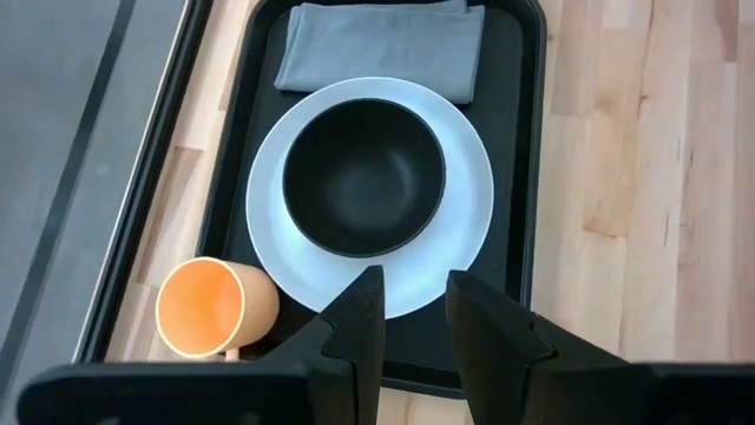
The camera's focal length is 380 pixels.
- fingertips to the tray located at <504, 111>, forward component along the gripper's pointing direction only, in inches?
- I'd say 13.3 inches.
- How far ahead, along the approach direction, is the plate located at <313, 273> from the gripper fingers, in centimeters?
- 27.1 centimeters forward.
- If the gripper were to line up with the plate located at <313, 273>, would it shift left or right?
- Left!
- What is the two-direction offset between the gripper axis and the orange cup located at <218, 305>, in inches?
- In the end effector's frame, pointing the fingers straight at the orange cup located at <218, 305> calls for a shift of 7.0 inches to the left and 6.5 inches down.
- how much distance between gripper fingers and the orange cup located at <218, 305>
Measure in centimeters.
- Something like 34.2 centimeters.
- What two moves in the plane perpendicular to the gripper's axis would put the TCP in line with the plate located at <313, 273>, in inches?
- The sideways and vertical offset from the gripper's axis to the plate located at <313, 273> is 3.3 inches to the left and 5.7 inches down.
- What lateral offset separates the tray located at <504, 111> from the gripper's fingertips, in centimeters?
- 12.5 centimeters to the right, more or less.
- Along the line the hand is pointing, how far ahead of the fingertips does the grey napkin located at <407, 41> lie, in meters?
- That'd be 0.399 meters.
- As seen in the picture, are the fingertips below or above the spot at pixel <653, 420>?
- The fingertips appear above the spot at pixel <653, 420> in the picture.
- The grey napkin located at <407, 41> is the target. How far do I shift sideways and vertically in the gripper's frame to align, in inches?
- The gripper should go 0.8 inches to the right and 3.7 inches up.
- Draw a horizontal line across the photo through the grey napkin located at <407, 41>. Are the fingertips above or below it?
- The fingertips appear below the grey napkin located at <407, 41> in the photo.
